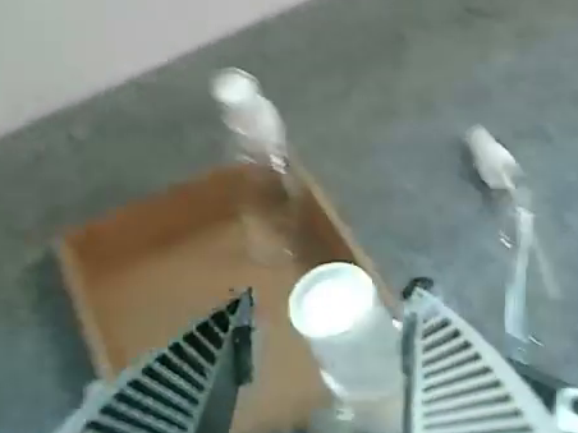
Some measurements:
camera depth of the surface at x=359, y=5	503 mm
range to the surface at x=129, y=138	424 mm
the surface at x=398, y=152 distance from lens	412 mm
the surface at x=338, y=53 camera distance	471 mm
